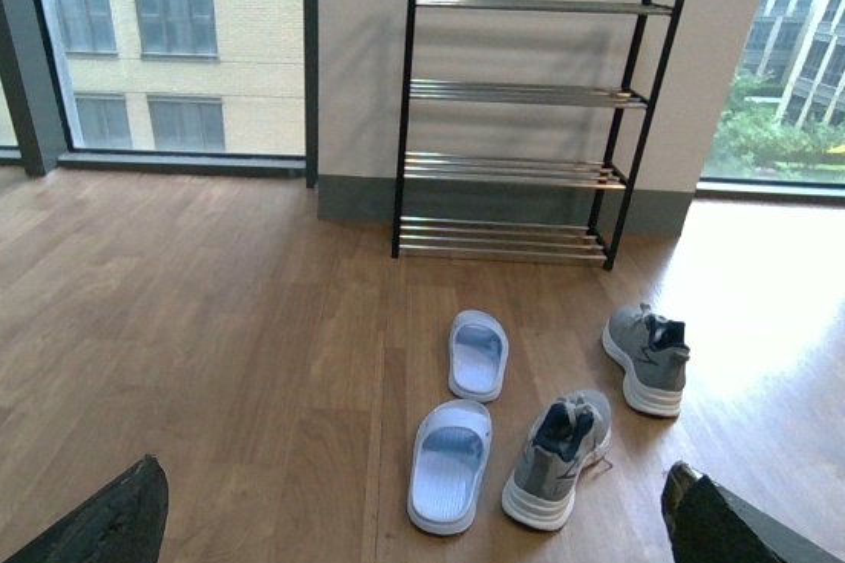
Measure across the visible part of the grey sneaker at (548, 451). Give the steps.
True size ≈ 7.3 cm
Endpoints: (527, 441), (582, 468)
Size in the image = sqrt((582 - 527)^2 + (468 - 441)^2) = 61 px
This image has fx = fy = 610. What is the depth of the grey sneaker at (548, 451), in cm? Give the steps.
Distance = focal length * true size / size in the image = 610 * 7.3 / 61 = 73.0 cm
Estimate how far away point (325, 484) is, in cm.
80.2
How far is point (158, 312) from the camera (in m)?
1.182
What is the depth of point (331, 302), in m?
1.223
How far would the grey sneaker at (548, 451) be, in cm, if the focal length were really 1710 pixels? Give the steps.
Distance = focal length * true size / size in the image = 1710 * 7.3 / 61 = 204.6 cm
